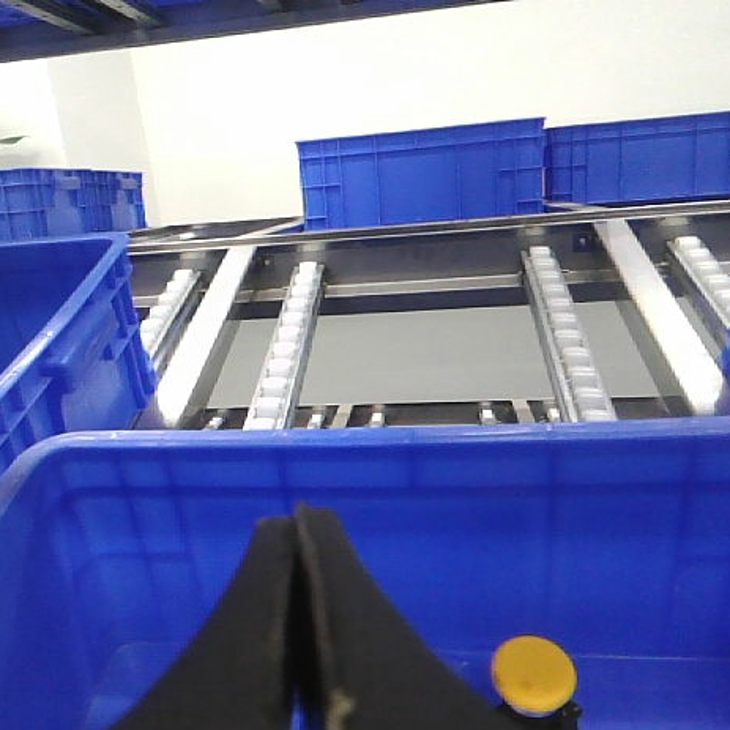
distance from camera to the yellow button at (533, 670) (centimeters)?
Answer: Roughly 35.7 centimeters.
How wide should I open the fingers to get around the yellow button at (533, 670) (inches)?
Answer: Roughly 1.4 inches.
